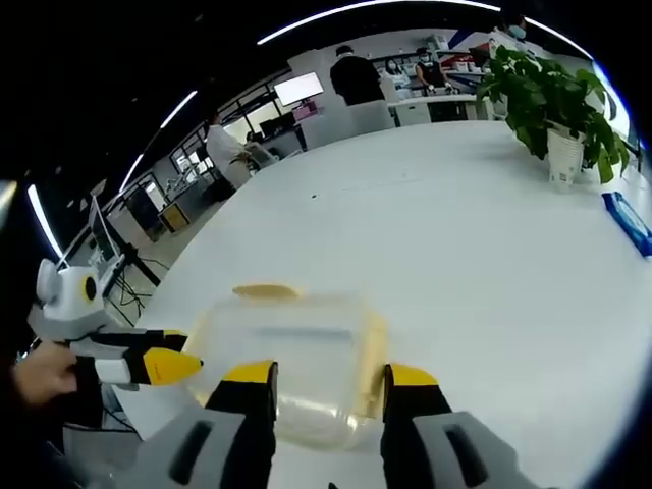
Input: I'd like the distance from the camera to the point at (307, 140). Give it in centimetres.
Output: 94.5 cm.
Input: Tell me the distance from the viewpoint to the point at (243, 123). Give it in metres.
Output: 3.864 m.
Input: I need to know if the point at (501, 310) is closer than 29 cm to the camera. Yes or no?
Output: Yes.
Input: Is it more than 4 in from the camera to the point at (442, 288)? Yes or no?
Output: Yes.
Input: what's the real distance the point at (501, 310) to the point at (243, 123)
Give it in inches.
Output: 207.4 in.
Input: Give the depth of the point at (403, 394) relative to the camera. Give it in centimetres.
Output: 7.7 cm.
